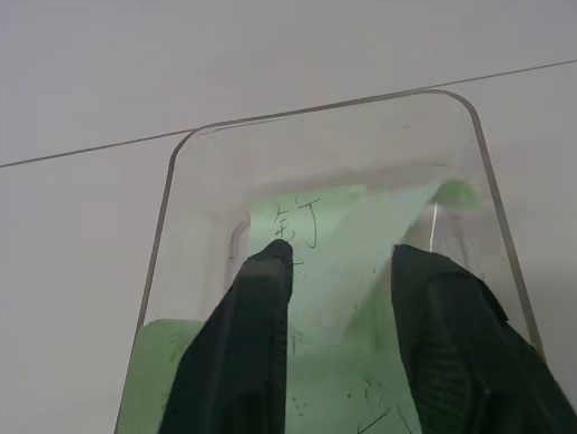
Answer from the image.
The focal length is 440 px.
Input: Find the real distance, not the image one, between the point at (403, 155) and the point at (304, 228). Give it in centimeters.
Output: 6.5
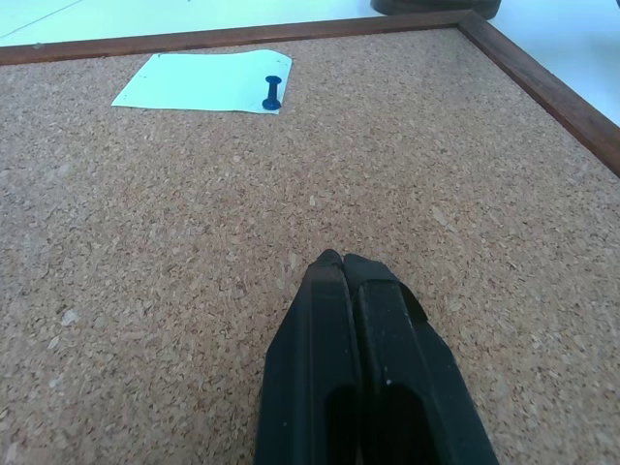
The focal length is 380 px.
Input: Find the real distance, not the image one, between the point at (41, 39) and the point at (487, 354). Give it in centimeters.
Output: 31.2
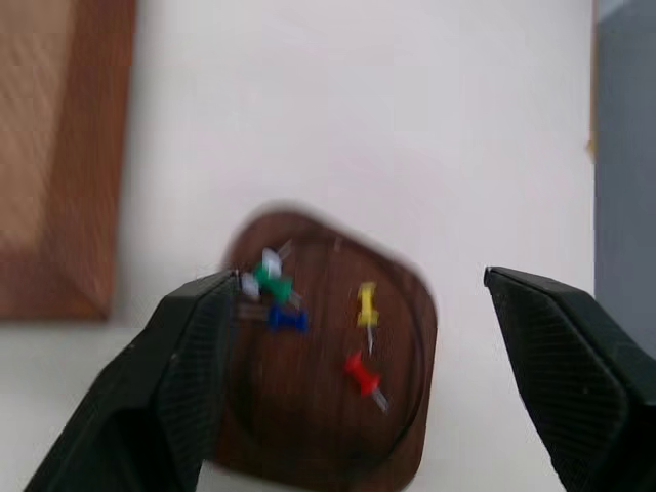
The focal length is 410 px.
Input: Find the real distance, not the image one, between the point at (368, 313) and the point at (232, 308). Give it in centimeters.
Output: 8.0
